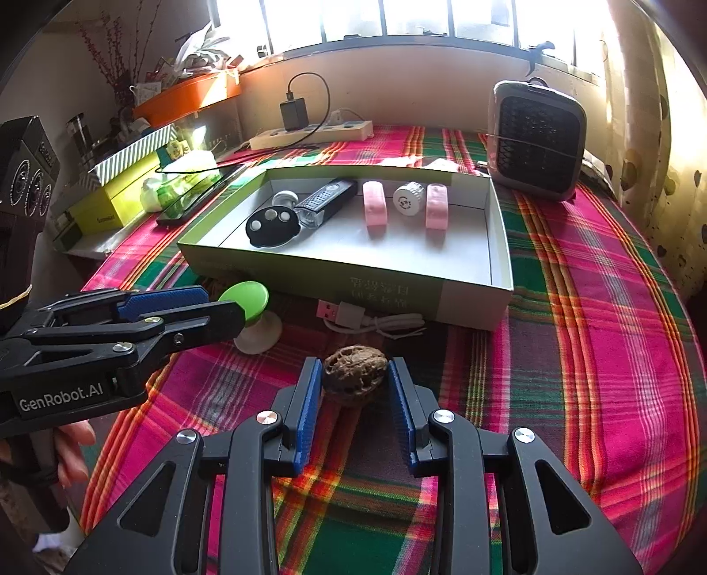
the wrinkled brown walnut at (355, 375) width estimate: 2.9 centimetres
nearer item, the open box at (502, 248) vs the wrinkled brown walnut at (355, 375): the wrinkled brown walnut
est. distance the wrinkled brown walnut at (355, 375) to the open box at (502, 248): 12.1 centimetres
